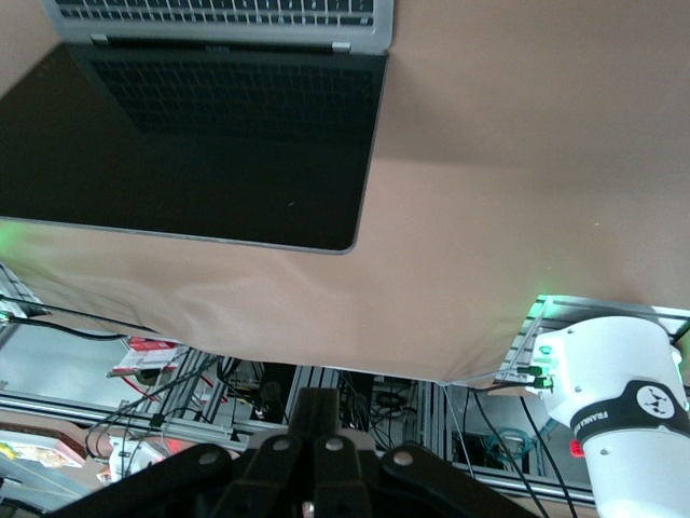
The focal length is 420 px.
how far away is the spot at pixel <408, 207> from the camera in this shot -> The spot at pixel <408, 207> sits about 46.6 cm away.
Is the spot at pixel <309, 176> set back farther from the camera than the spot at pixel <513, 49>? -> no
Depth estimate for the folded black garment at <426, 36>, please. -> I can't spot any folded black garment.
